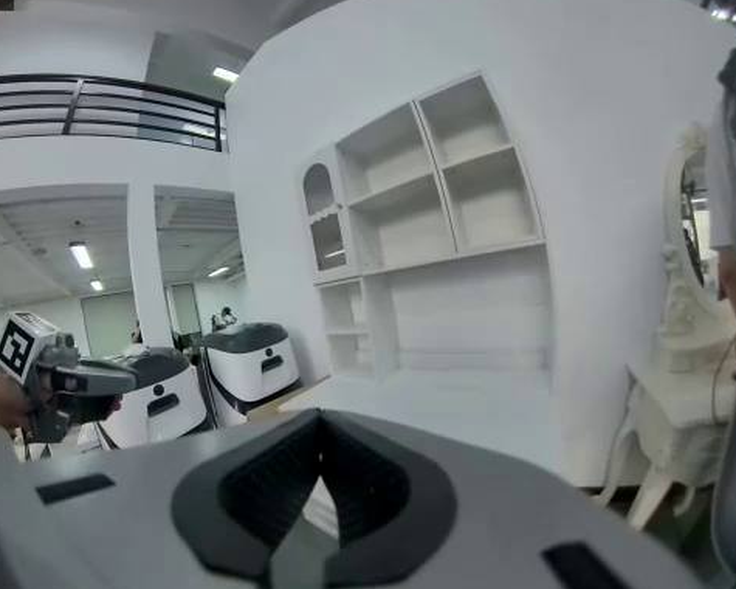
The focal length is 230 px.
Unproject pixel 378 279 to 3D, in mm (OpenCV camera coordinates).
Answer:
(53, -72, 1143)

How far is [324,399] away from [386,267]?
2.070 ft

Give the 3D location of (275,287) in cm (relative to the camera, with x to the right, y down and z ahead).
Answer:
(-73.3, -5.8, 174.9)

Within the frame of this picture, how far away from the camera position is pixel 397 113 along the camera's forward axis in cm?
84.9

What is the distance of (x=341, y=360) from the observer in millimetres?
1260

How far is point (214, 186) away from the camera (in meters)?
1.759

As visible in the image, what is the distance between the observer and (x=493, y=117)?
2.715 feet

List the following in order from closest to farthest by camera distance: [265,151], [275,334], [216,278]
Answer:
[275,334]
[265,151]
[216,278]

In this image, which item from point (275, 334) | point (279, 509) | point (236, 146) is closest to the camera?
point (279, 509)

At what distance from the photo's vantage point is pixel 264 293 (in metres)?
1.846

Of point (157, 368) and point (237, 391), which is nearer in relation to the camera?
point (157, 368)

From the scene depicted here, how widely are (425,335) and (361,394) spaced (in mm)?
432

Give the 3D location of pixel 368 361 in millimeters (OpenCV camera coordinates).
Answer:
(5, 397, 1350)

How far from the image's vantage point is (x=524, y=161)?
650 millimetres

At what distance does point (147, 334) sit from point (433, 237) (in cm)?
193.4

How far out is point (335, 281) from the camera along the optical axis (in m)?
1.098

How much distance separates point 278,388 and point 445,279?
113.6 centimetres

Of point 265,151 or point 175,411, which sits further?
point 265,151

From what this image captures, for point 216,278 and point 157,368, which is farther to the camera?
point 216,278

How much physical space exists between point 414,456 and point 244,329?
4.717 ft

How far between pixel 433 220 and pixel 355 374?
85.9cm

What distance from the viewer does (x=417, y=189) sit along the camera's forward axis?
0.957 meters

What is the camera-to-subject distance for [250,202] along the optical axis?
1.791 metres
